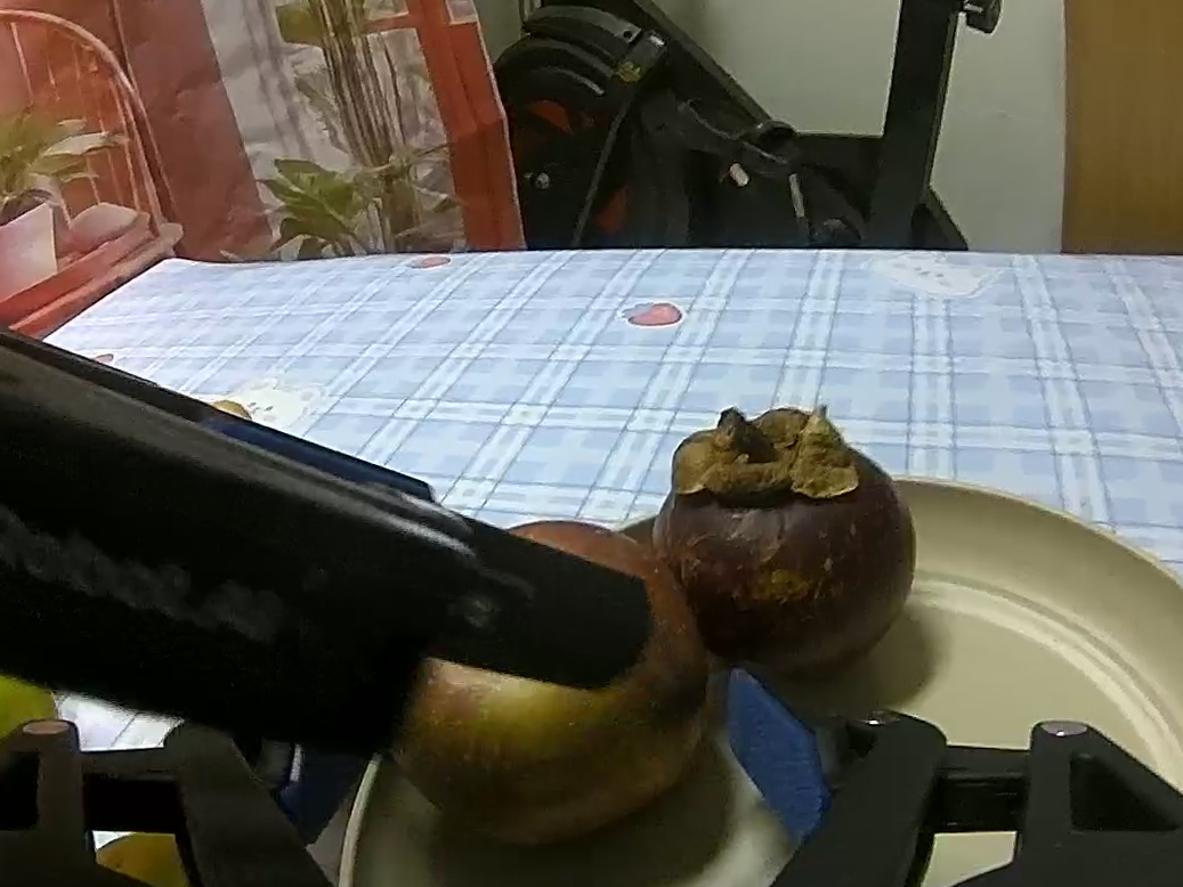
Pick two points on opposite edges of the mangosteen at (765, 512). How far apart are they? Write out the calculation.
Real size ≈ 6.3 cm
Opposite edges: (706, 428), (864, 653)
Size in the image = √((864 - 706)² + (653 - 428)²) = 275 px
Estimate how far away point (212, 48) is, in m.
0.905
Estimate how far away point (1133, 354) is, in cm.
29.0
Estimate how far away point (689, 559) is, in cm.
17.7
